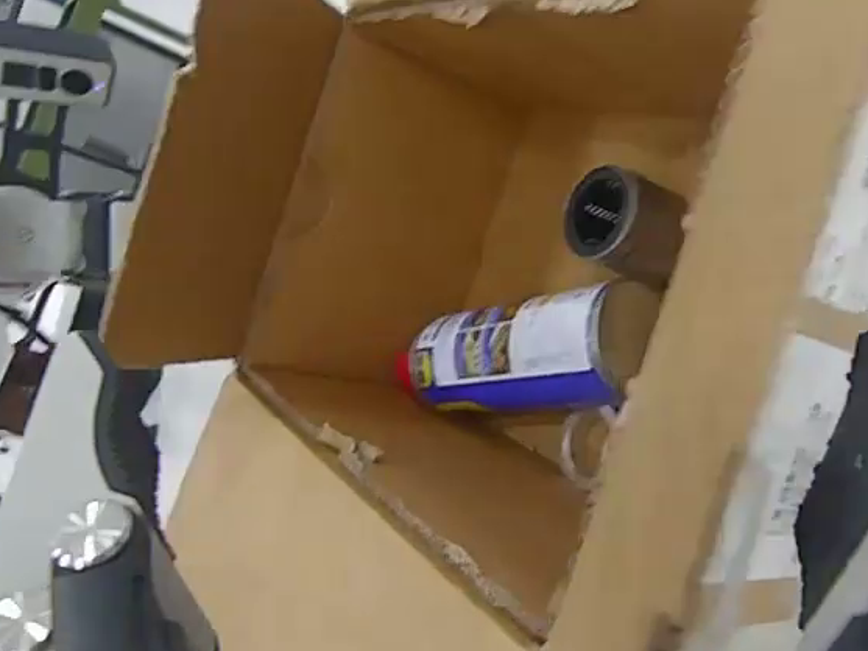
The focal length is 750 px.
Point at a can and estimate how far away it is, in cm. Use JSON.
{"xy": [550, 354], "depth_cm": 38.9}
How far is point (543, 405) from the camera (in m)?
0.421
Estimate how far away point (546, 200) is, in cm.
51.7
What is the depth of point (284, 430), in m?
0.395
